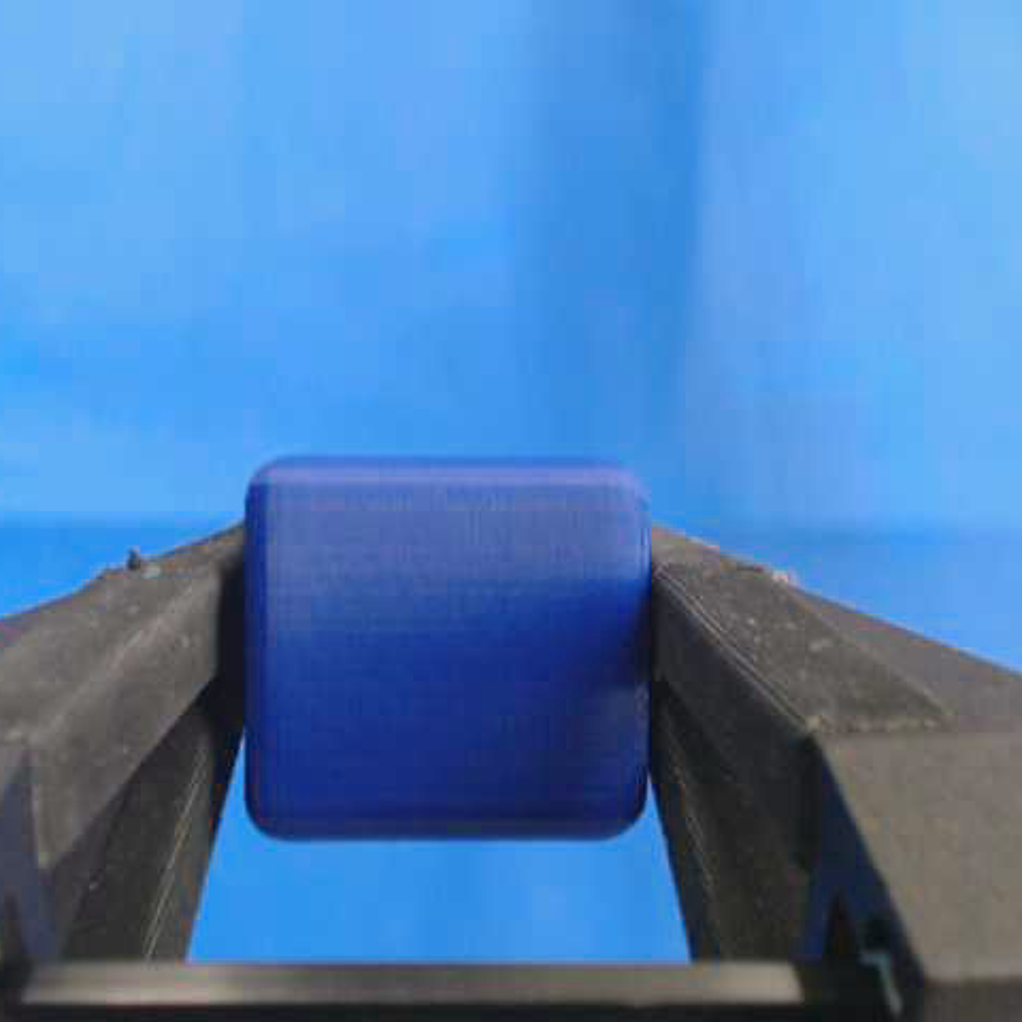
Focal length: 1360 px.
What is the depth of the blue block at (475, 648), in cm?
14.4
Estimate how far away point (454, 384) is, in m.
0.43
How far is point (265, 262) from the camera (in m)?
0.43
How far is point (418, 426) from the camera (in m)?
0.42
